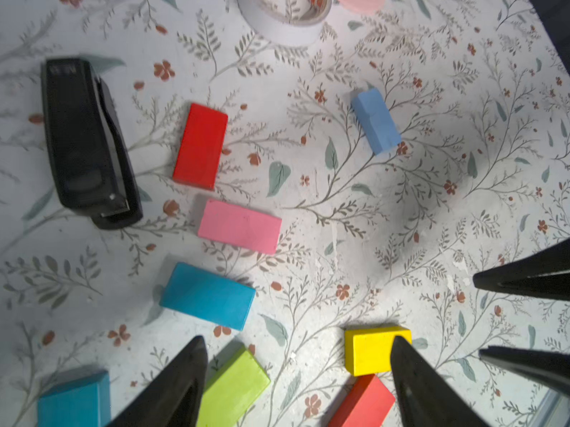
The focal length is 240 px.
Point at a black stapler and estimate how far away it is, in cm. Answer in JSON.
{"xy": [84, 143], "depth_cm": 13.7}
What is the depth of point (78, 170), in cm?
13.3
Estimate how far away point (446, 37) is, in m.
0.33
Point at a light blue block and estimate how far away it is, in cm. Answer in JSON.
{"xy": [376, 120], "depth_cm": 24.7}
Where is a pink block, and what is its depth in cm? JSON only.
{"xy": [240, 225], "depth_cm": 18.7}
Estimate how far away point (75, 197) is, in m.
0.13
